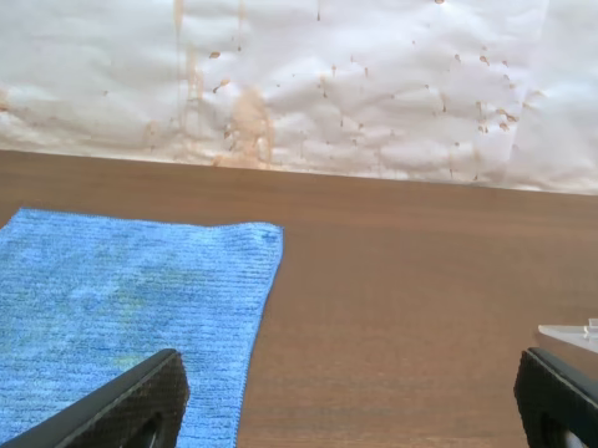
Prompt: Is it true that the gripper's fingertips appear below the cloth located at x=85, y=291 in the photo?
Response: yes

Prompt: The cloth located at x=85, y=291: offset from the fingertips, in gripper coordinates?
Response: left 236 millimetres, down 133 millimetres, forward 201 millimetres

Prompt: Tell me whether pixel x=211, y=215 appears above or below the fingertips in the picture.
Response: above

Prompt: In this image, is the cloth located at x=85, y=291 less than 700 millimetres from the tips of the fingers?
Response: yes

